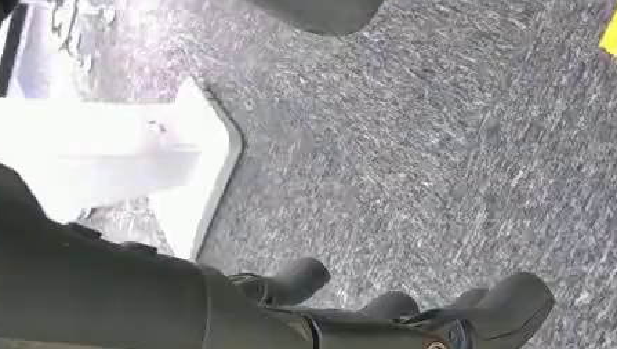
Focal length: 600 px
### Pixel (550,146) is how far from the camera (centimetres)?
approx. 57.4 cm

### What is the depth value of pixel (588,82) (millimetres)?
approx. 545 mm

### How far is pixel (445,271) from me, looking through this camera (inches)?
approx. 26.3 in

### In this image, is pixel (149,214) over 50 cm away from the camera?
yes

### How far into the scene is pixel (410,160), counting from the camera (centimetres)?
approx. 72.1 cm

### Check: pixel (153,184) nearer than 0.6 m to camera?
no

